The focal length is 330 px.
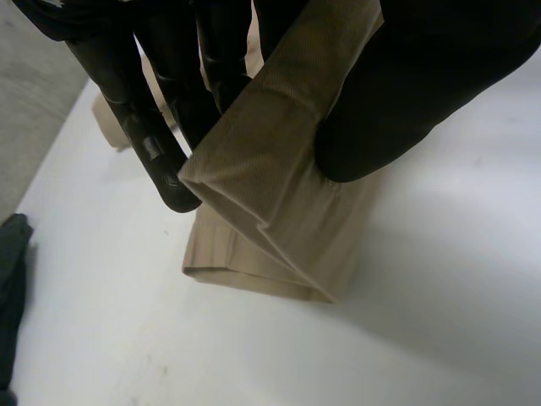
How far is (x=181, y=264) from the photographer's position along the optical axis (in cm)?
29.4

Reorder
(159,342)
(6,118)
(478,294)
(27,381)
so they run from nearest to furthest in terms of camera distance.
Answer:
1. (478,294)
2. (159,342)
3. (27,381)
4. (6,118)

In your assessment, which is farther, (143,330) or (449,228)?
(143,330)

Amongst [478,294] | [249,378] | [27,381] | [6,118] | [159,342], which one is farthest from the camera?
[6,118]

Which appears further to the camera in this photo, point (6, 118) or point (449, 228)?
point (6, 118)

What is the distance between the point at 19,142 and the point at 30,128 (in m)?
0.04

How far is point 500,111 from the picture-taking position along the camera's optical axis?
203mm

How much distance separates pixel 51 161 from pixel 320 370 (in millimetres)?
670

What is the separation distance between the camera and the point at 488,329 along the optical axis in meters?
0.16

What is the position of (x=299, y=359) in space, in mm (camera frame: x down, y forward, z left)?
(93, 200, -17)

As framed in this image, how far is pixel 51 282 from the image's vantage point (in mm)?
425

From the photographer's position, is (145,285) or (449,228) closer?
(449,228)

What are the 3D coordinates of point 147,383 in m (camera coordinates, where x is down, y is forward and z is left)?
(0.141, 0.261, 0.098)

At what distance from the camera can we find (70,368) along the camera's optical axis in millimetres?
329

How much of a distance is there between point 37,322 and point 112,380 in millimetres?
192

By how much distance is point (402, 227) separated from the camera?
0.20 meters

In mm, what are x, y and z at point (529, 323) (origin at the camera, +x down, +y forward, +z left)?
(57, 159, -125)

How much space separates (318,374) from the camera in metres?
0.19

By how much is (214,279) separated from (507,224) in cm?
19.8

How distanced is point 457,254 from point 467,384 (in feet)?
0.21

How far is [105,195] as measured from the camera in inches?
17.14

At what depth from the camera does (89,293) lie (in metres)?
0.36

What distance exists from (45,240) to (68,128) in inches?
10.73
